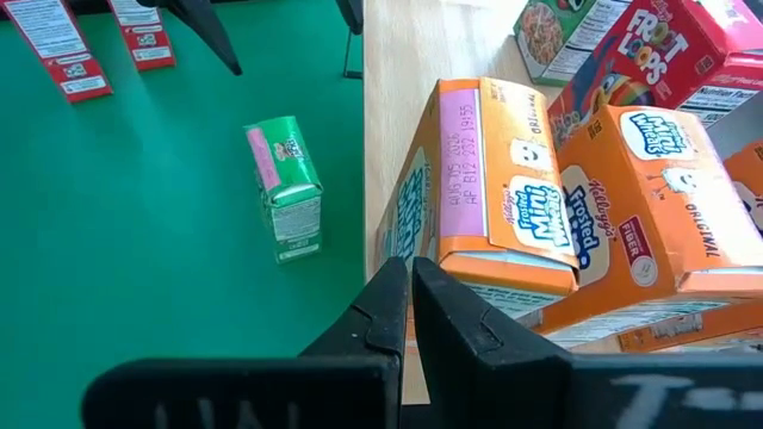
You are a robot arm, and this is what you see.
| the green box @ <287, 176> physical width (centimetres) | 4.2 |
| the orange box @ <669, 243> or the red box @ <78, 85> nearer camera | orange box |
| sensor-to-green box @ <287, 176> distance (centimetres) | 26.9 |
